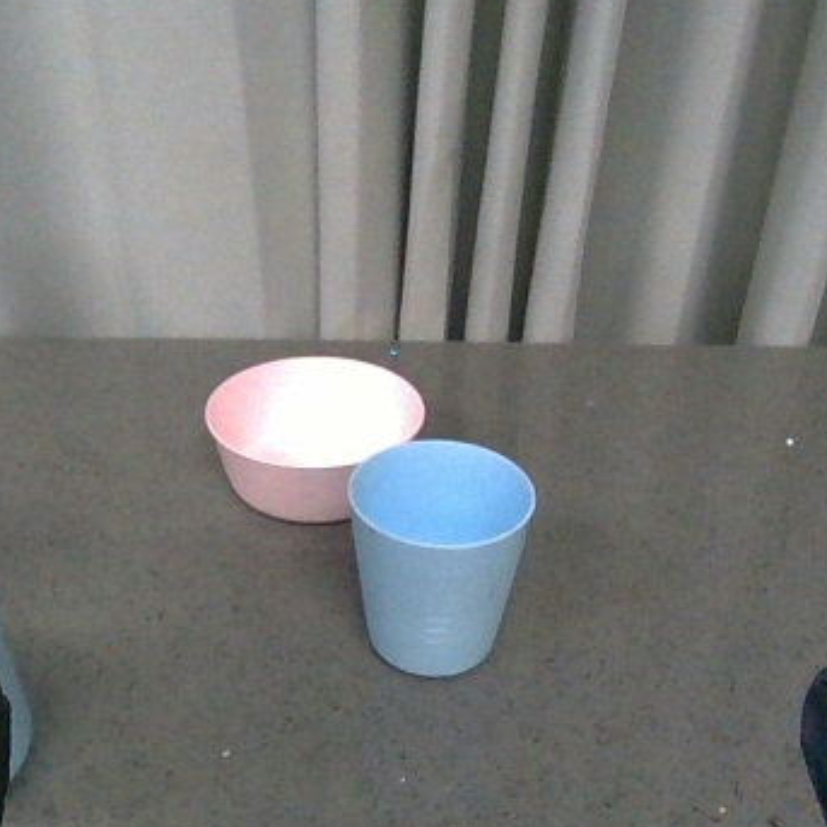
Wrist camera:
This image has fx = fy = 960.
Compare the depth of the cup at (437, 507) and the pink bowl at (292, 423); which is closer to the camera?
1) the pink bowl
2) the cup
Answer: 2) the cup
